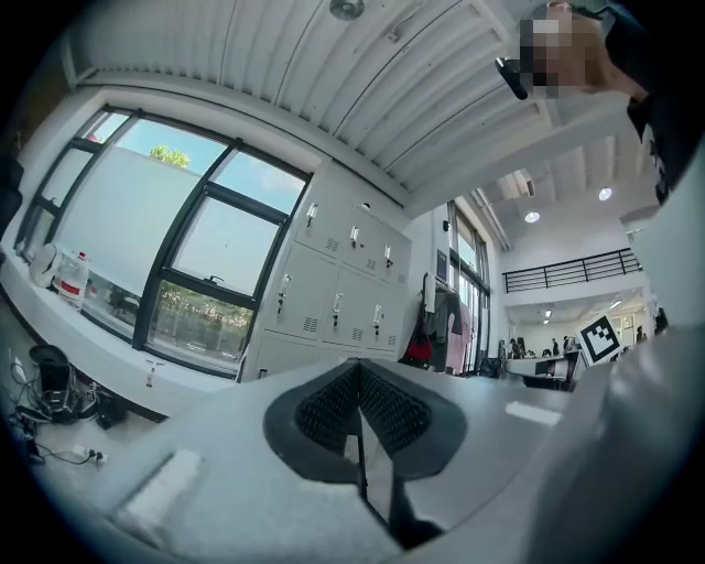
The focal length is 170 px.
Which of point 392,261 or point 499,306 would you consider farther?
point 499,306

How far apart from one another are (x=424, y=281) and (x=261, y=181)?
204.5 centimetres

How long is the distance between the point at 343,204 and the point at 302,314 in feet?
2.285

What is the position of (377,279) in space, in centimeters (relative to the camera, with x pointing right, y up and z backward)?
(13.9, -2.0, -105.7)

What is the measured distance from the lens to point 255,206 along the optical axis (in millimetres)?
1315

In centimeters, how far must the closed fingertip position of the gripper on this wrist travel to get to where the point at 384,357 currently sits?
102.6

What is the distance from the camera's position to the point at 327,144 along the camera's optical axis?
4.739ft

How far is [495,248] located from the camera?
16.724 feet

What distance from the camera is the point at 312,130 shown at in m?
1.354

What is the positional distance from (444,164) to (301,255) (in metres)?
1.862

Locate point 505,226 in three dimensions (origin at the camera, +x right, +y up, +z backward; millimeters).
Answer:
(5483, 1829, -4755)

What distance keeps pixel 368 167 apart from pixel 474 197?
13.196 feet

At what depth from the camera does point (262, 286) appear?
1296 mm

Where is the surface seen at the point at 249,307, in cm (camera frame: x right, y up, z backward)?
(-87.2, -26.2, -122.0)

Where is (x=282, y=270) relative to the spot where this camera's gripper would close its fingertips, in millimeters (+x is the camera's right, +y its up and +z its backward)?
(-348, 80, -627)

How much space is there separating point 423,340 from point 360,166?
196.4cm

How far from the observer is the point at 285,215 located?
1481mm

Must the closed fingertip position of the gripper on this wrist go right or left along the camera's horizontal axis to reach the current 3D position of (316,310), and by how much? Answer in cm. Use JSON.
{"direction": "left", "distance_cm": 20.1}

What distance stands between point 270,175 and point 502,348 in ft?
23.052

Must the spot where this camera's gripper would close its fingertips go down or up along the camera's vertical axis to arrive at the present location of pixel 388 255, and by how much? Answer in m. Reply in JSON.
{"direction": "up", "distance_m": 0.202}

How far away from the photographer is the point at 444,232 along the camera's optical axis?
2680 millimetres

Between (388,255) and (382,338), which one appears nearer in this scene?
(382,338)

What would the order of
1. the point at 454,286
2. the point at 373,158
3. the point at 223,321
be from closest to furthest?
the point at 223,321, the point at 373,158, the point at 454,286

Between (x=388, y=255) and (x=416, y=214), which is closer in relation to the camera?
(x=388, y=255)

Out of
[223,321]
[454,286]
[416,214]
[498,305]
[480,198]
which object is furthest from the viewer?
[498,305]

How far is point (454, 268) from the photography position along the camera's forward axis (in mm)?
3398

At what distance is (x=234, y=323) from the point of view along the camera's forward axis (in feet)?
3.804
